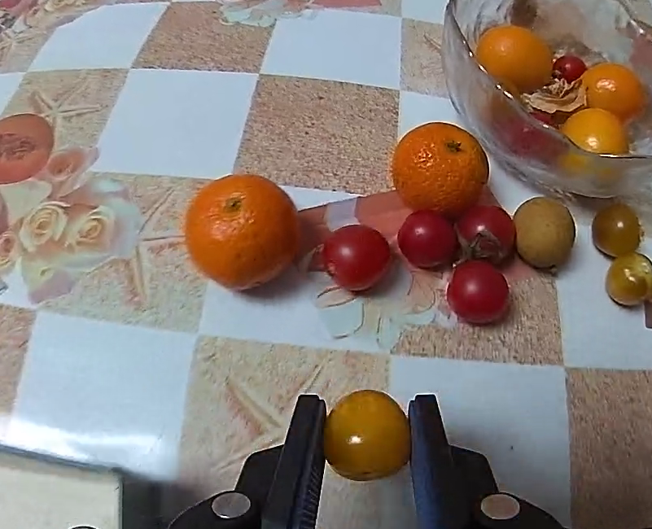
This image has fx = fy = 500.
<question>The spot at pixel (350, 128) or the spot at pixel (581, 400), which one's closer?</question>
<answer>The spot at pixel (581, 400).</answer>
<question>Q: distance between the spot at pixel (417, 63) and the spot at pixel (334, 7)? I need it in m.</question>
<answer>0.061 m.</answer>
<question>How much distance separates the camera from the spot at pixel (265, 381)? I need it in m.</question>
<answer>0.161 m.</answer>
